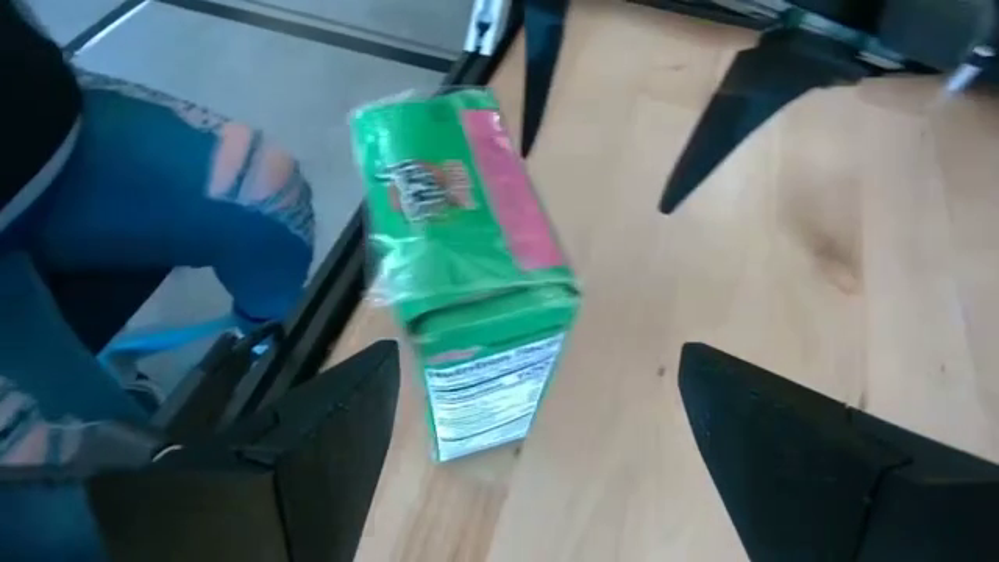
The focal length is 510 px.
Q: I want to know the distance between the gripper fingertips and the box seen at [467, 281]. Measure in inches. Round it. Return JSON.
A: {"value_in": 1}
